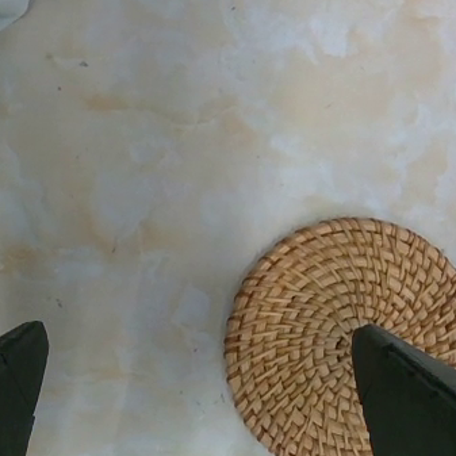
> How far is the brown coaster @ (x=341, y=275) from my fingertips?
The gap is 89 millimetres.
